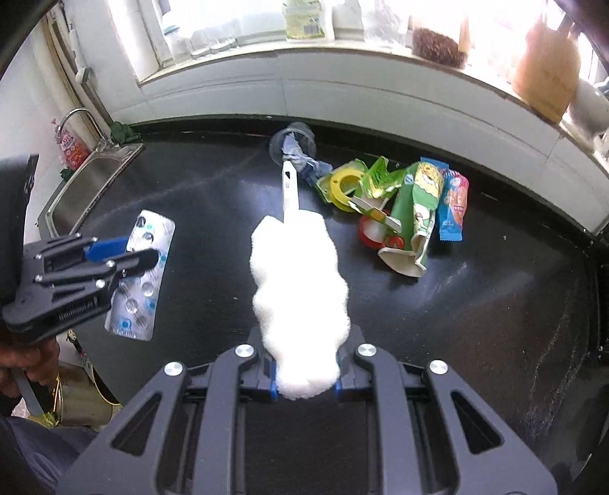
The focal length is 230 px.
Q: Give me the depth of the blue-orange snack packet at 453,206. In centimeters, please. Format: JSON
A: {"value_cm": 23.8}
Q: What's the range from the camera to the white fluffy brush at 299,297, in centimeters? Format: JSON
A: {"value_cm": 8.3}
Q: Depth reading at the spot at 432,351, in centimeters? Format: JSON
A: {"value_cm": 19.9}
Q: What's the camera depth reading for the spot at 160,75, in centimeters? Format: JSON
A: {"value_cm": 34.7}
